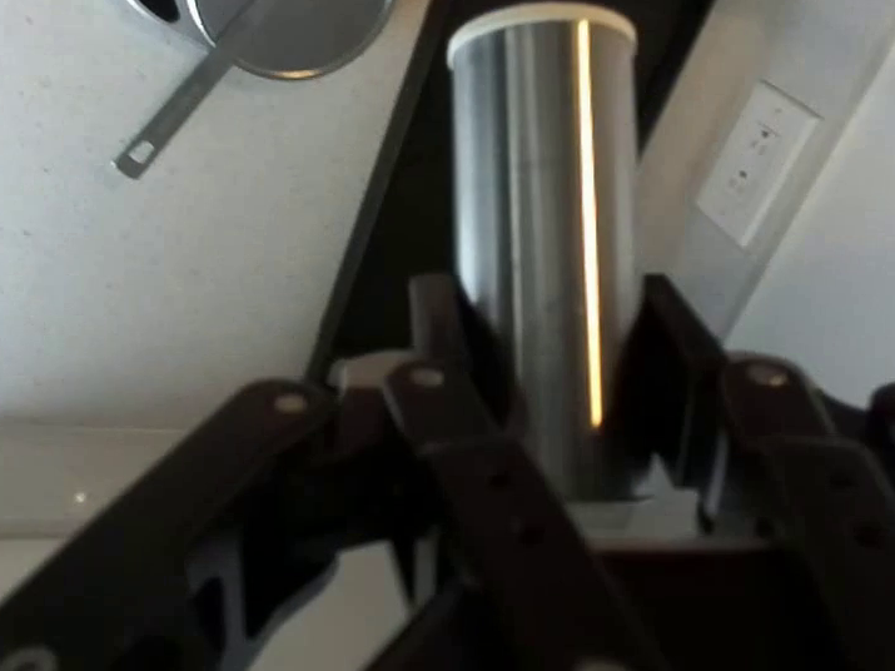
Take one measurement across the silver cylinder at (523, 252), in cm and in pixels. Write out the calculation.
True size ≈ 3.1 cm
Edges: (453, 254), (635, 250)
Size in pixels = √((635 − 453)² + (254 − 250)²) = 182 px
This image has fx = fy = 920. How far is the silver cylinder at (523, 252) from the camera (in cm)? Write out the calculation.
Depth = focal length × true size ÷ size in pixels = 920 × 3.1 ÷ 182 = 15.7 cm
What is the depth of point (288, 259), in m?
0.764
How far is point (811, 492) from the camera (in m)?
0.097
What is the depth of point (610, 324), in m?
0.153
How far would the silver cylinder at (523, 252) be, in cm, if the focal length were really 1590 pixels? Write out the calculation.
Depth = focal length × true size ÷ size in pixels = 1590 × 3.1 ÷ 182 = 27.1 cm
